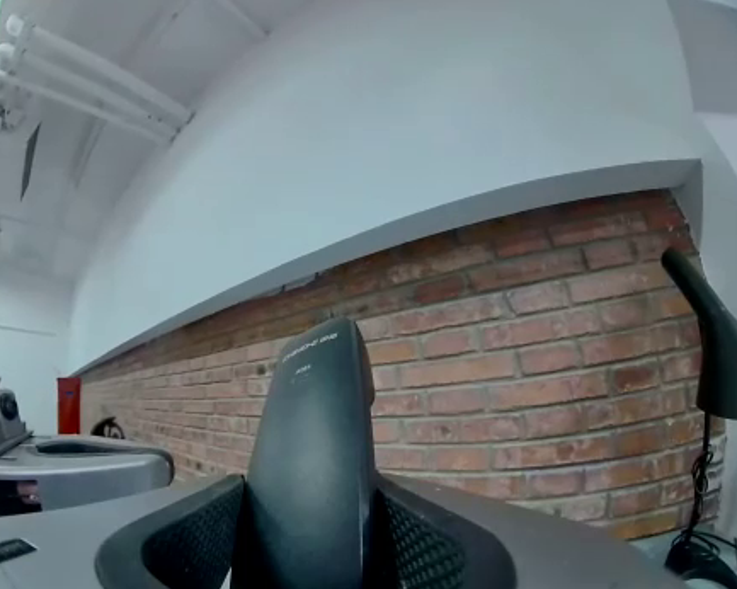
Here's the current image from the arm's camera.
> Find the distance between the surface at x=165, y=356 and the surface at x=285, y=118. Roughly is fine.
1145 mm
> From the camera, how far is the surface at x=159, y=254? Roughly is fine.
949 mm
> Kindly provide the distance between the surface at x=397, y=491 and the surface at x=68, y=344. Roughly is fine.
4664 mm
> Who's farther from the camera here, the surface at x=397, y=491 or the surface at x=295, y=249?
The surface at x=295, y=249
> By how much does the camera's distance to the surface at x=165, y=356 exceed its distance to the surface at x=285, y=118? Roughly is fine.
197 mm
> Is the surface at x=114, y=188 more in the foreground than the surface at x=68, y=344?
Yes
